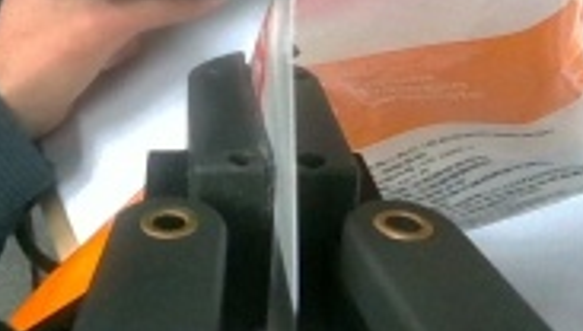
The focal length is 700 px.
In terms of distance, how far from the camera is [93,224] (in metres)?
0.33

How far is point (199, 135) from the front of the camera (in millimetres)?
89

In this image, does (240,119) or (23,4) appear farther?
(23,4)

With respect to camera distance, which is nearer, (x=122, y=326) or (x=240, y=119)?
(x=122, y=326)

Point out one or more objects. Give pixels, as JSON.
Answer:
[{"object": "pouch", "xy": [460, 68]}]

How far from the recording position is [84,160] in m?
0.35

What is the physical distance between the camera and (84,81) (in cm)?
31.3

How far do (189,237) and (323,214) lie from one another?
0.060 feet

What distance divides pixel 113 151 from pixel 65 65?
5.7 centimetres

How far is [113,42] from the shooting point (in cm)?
30.4

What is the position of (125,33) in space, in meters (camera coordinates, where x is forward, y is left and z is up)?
(0.305, 0.075, 0.060)

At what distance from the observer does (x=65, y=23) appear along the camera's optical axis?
11.66 inches

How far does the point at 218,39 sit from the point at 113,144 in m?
0.08

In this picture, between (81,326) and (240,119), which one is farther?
(240,119)

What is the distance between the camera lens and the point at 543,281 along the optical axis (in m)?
0.26

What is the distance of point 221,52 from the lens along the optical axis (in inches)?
13.56

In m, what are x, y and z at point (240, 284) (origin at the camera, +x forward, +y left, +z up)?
(0.086, 0.006, -0.014)
